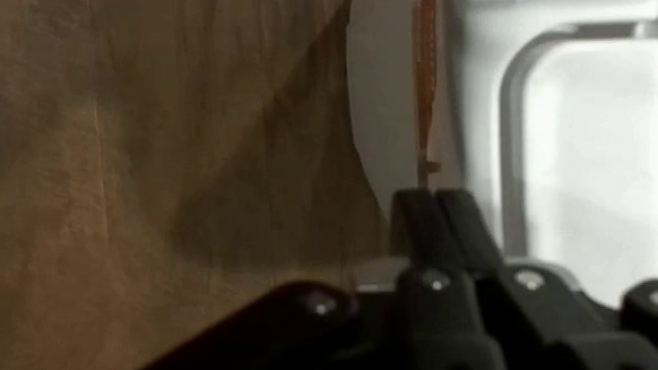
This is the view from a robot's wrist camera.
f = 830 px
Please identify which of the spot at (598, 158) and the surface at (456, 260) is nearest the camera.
The surface at (456, 260).

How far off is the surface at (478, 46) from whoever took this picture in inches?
7.5 inches.

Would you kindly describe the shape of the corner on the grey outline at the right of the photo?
The corner of the grey outline is rounded.

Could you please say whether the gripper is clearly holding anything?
No, the gripper is not clearly holding anything, though its dark fingers are close to the lower end of a slender orange object.

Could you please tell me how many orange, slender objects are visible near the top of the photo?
There is one orange, slender object visible.

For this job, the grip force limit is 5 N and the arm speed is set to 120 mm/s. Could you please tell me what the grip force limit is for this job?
The grip force limit for this job is 5 N.

